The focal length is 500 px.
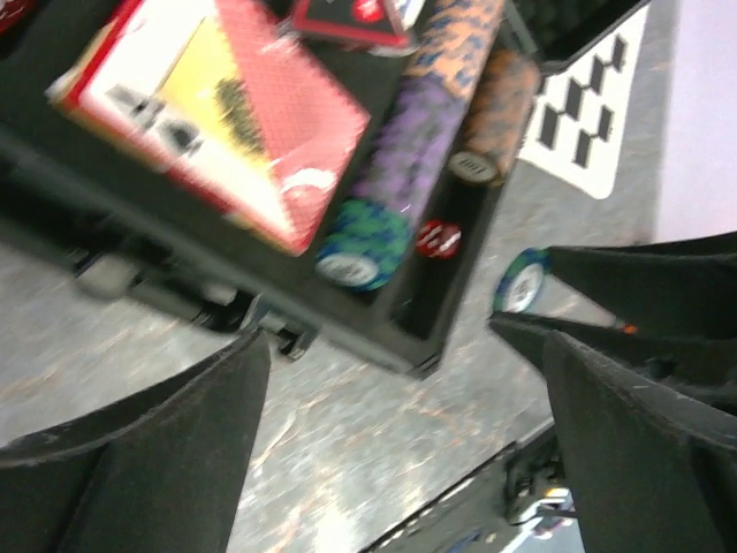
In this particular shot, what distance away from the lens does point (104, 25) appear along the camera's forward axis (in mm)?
147

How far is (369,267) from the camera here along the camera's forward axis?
8.75 inches

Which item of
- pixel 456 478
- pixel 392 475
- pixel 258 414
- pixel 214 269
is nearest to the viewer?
pixel 258 414

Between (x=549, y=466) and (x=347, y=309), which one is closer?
(x=347, y=309)

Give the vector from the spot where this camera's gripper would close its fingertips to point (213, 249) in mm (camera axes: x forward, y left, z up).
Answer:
(30, 65, 28)

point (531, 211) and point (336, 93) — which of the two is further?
point (531, 211)

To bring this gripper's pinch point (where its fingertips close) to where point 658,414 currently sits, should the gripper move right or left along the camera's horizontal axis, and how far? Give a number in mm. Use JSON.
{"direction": "right", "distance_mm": 37}

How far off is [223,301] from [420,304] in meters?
0.116

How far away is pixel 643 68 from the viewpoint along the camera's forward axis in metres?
0.548

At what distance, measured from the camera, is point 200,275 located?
0.624 feet

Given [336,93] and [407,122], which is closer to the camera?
[336,93]

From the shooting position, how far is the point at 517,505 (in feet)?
1.619

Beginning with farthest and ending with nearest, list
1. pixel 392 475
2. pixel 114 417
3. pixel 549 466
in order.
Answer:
pixel 549 466
pixel 392 475
pixel 114 417

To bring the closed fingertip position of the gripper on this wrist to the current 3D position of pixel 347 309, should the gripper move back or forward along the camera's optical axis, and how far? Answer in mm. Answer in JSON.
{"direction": "forward", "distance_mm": 76}

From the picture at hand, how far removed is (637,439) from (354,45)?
0.175 m

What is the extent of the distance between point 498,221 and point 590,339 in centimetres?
24.7

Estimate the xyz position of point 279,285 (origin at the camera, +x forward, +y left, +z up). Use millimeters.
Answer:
(199, 34, -3)

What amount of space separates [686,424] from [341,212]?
0.162 metres

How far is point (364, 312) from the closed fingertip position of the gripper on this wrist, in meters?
0.085

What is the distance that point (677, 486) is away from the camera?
70 mm

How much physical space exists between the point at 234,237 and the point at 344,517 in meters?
0.241

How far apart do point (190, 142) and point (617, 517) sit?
0.502 ft

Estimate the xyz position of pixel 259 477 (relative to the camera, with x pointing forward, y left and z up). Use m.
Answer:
(0.290, 0.062, -0.115)

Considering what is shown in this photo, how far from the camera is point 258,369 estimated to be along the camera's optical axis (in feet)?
0.455

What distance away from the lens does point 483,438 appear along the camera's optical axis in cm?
44.3

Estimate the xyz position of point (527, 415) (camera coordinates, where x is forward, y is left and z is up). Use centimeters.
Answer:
(49.3, -16.3, -14.1)

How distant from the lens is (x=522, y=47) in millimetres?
299
